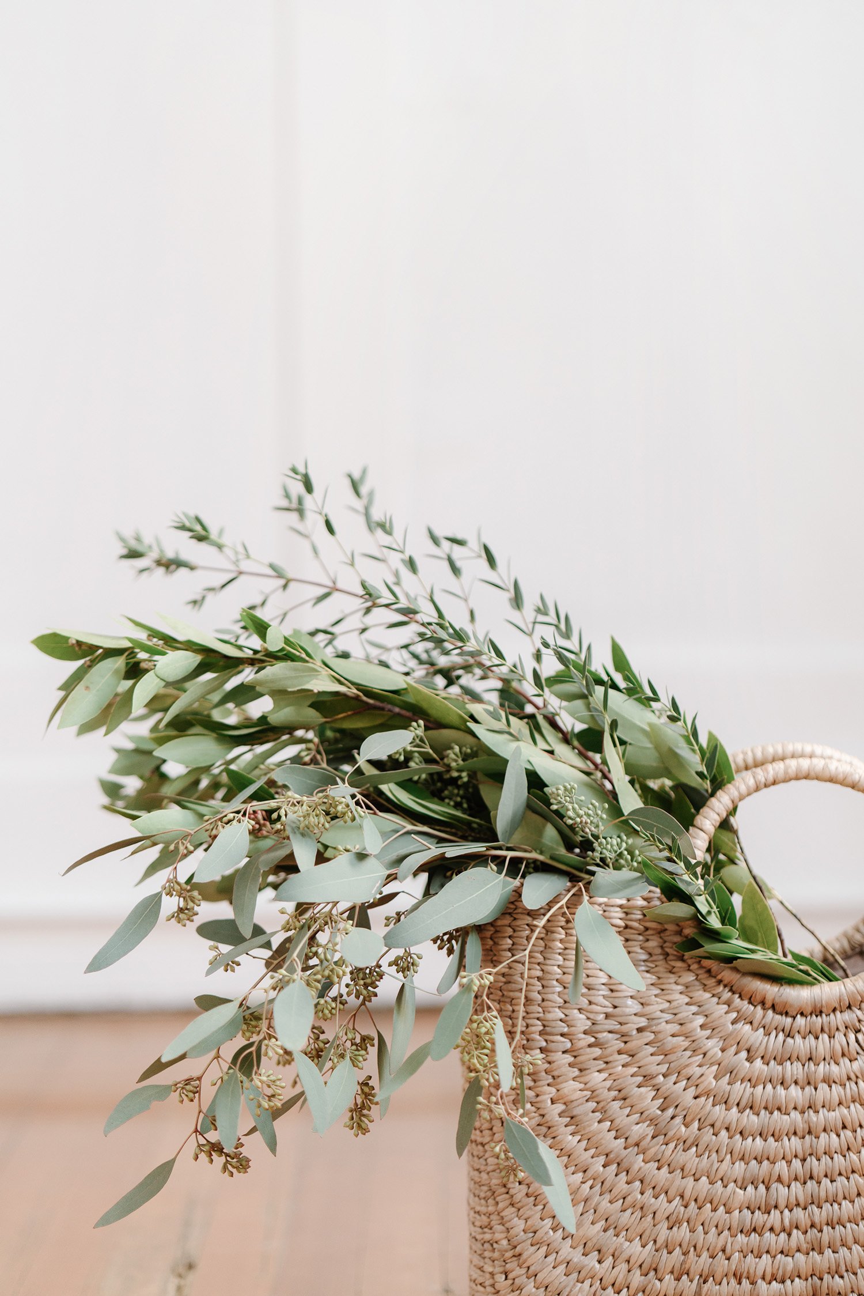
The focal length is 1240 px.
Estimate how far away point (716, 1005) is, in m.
0.73
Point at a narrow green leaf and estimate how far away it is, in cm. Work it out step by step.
Location: (450, 907)
Endpoints: (387, 945), (503, 877)
Apparent size = sqrt((503 - 387)**2 + (945 - 877)**2) = 134 px
Physical size ~ 7.3 cm
Distance from the camera = focal length * physical size / apparent size = 1240 * 7.3 / 134 = 67.6 cm
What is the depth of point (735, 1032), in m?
0.72
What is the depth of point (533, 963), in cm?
73.6
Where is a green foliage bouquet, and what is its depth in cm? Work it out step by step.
Location: (385, 826)
Endpoints: (61, 722), (832, 975)
Apparent size = sqrt((832 - 61)**2 + (975 - 722)**2) = 811 px
Physical size ~ 51.2 cm
Distance from the camera = focal length * physical size / apparent size = 1240 * 51.2 / 811 = 78.3 cm
